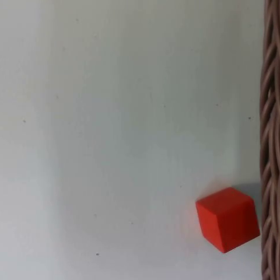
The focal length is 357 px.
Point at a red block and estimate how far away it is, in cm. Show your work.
Location: (227, 219)
Edge pixels: (217, 192), (240, 245)
Size in the image = sqrt((240 - 217)**2 + (245 - 192)**2) = 58 px
Real size ~ 3.8 cm
Distance = focal length * real size / size in the image = 357 * 3.8 / 58 = 23.4 cm
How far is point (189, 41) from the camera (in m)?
0.228
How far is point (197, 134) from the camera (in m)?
0.242
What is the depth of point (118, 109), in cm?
21.6
